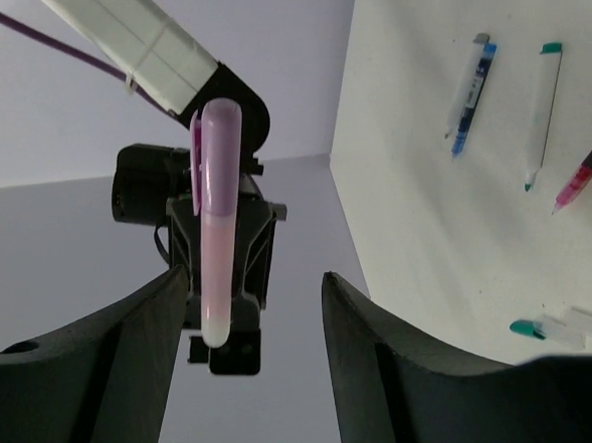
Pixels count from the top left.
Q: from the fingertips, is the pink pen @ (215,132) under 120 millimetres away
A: yep
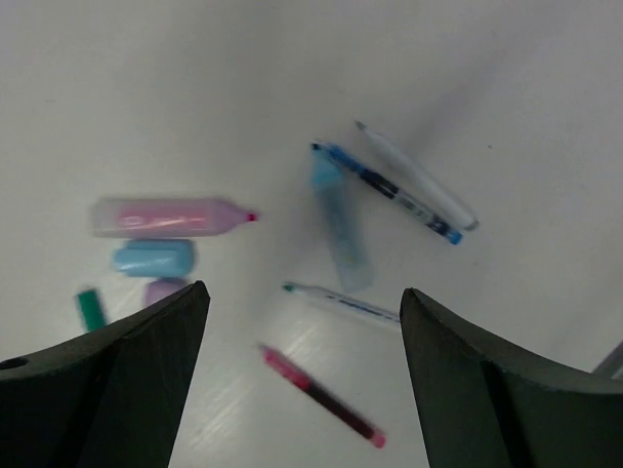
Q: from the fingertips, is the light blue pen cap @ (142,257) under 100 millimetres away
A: nope
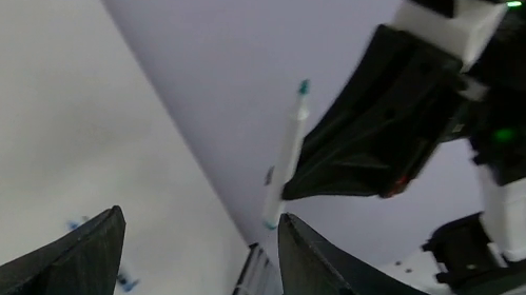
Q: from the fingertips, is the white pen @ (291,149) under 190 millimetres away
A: yep
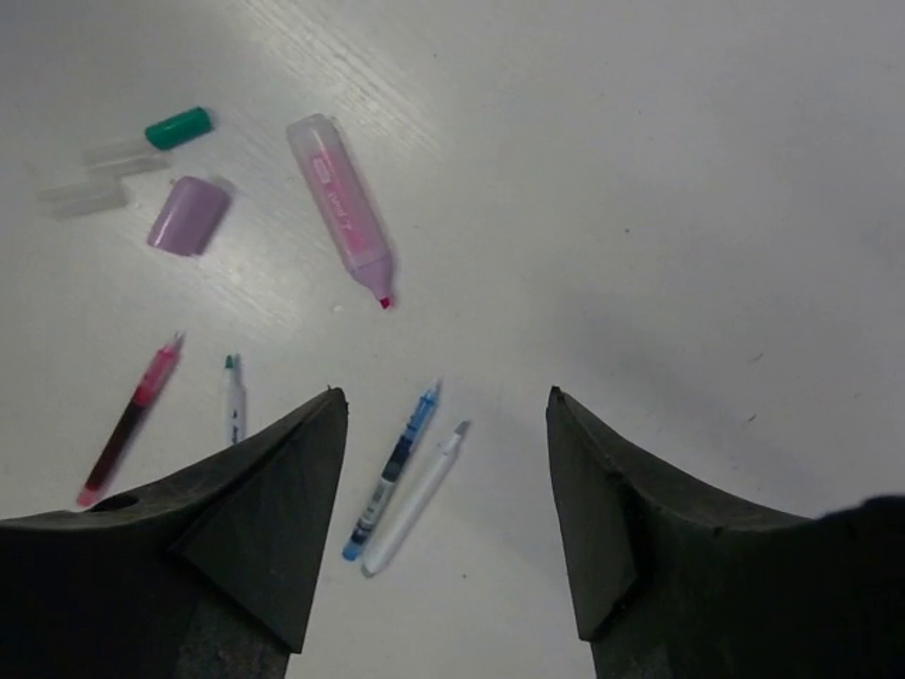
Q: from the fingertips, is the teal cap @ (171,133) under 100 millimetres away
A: nope
